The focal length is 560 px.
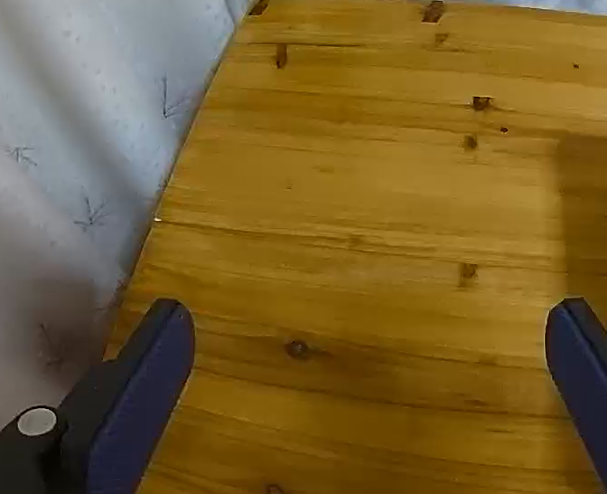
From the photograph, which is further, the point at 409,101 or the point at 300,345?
the point at 409,101

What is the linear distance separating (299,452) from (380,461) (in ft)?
0.195

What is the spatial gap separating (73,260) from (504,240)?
404mm

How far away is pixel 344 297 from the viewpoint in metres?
0.440

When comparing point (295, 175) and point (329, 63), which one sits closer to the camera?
point (295, 175)

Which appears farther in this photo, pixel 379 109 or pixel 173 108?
pixel 173 108

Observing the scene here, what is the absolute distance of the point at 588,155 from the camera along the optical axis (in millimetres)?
449

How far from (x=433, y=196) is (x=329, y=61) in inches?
7.90

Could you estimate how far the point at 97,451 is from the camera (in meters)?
0.081

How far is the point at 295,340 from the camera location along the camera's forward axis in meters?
0.433

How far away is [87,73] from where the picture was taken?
0.476m

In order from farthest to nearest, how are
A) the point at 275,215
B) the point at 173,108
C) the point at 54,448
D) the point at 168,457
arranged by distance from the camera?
the point at 173,108
the point at 275,215
the point at 168,457
the point at 54,448

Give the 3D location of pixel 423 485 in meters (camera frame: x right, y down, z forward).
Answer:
(0.079, 0.171, 0.362)

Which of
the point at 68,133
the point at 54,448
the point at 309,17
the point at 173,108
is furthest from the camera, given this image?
the point at 173,108

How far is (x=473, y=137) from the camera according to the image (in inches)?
18.99

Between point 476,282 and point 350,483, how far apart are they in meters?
0.182

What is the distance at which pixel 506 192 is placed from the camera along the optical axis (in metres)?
0.452

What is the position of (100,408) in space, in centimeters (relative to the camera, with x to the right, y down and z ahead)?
(-3.5, 2.9, 8.9)

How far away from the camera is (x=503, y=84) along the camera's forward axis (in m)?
0.503

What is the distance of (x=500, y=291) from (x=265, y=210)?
21.5 cm

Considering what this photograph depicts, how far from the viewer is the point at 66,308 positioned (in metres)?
0.553

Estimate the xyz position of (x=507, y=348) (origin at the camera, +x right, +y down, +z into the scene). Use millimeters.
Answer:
(150, 80, 392)

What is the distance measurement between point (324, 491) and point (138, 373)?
1.048 ft
